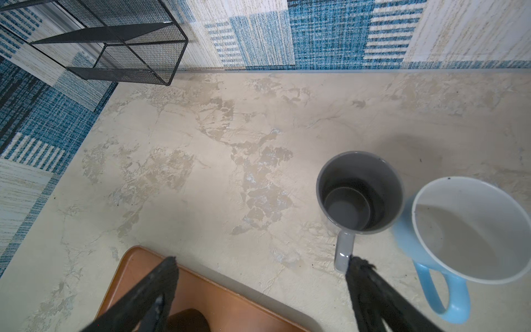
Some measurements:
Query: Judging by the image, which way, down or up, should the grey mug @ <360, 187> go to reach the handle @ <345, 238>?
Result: Down
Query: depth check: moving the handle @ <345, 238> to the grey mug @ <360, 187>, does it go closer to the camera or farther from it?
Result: Farther
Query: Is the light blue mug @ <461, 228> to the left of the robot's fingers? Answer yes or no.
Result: No
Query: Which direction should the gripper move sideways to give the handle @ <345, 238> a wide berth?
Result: Left
